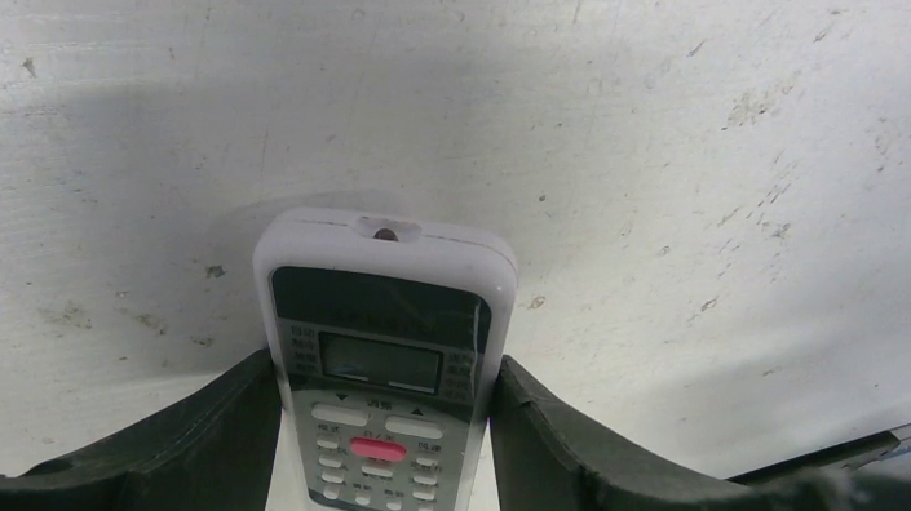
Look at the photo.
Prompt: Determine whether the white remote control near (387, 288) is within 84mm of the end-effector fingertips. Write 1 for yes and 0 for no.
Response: 1

